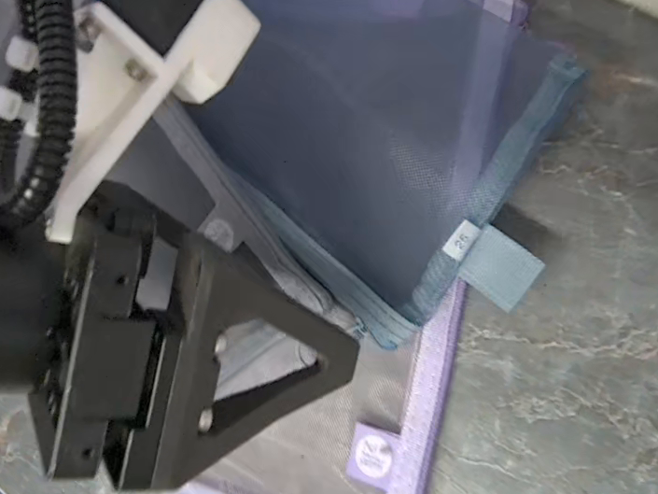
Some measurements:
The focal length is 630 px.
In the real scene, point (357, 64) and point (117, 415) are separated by 6.3 in, point to point.
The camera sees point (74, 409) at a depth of 6.1 in.
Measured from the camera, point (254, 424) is 7.5 in away.
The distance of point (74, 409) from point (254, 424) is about 2.2 in.
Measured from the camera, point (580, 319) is 9.8 in away.
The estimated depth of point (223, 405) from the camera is 7.4 in.
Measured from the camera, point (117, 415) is 6.3 in away.
